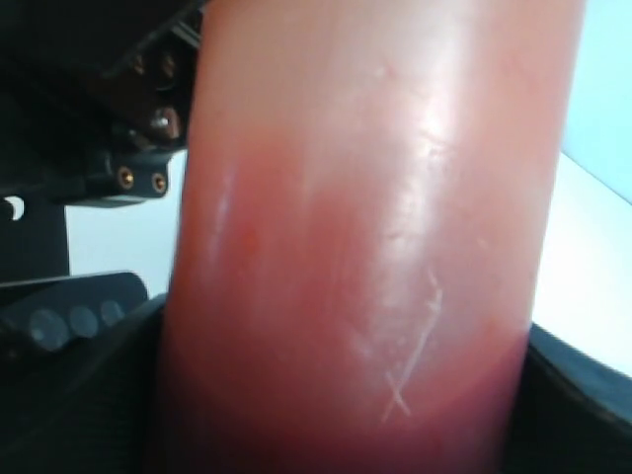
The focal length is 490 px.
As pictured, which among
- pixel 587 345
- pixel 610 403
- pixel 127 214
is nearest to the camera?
pixel 610 403

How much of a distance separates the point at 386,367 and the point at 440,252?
1.8 centimetres

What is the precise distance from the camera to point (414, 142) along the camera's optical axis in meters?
0.07

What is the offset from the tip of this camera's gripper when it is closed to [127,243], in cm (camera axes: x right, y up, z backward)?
(-15.6, 1.2, -28.2)

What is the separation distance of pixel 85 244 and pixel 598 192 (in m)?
0.48

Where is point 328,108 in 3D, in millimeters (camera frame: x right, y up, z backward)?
(2, 15, -68)

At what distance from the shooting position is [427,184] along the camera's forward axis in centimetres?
6.8

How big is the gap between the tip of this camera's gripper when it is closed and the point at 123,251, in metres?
0.32

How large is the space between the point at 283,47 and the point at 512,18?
0.108 feet

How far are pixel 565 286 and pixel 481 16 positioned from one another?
382mm

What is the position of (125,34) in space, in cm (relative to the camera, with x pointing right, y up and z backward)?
(-2.6, 2.5, -6.8)

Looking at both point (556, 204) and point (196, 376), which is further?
point (556, 204)

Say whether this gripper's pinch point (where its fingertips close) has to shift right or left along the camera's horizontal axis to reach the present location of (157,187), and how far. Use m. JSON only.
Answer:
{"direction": "left", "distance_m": 0.038}

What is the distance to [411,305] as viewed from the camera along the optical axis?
6.9cm

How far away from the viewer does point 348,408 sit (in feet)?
0.23

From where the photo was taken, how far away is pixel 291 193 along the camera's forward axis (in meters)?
0.07

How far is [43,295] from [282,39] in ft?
0.24

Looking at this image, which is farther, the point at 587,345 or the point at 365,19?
the point at 587,345

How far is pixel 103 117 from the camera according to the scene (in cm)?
9.1

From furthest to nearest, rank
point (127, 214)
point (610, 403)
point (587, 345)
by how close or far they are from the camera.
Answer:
point (127, 214)
point (587, 345)
point (610, 403)

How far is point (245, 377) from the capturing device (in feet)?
0.24

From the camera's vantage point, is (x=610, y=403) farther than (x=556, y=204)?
No

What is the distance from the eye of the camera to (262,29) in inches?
2.83

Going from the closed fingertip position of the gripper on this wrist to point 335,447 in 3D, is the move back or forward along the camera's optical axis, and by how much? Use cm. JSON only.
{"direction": "back", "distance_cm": 5.1}

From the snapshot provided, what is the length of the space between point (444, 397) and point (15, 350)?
79 millimetres

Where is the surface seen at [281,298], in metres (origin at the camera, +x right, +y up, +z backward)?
(-0.005, -0.012, -0.069)

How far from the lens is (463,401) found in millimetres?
73
